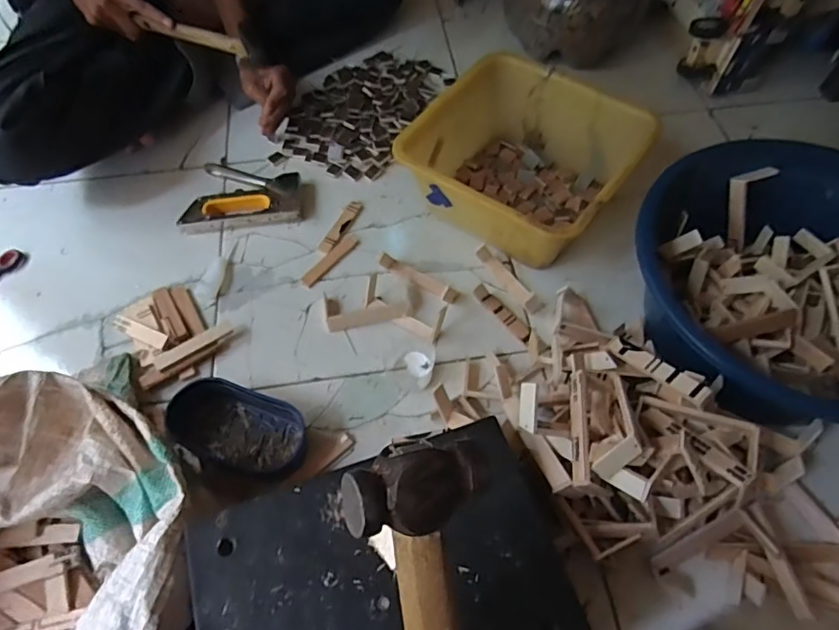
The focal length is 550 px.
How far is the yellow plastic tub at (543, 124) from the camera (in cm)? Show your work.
Edge pixels: (573, 78), (461, 228)
Real span across the line of sight ≈ 25.4 cm
Apparent span = √((573 − 461)² + (228 − 78)²) = 187 px
Depth = focal length × real span / apparent span = 550 × 25.4 / 187 = 74.7 cm
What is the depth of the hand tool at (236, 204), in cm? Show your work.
Edge pixels: (176, 222), (302, 212)
Real span across the line of sight ≈ 19.0 cm
Apparent span = √((302 − 176)² + (222 − 212)²) = 126 px
Depth = focal length × real span / apparent span = 550 × 19.0 / 126 = 82.9 cm
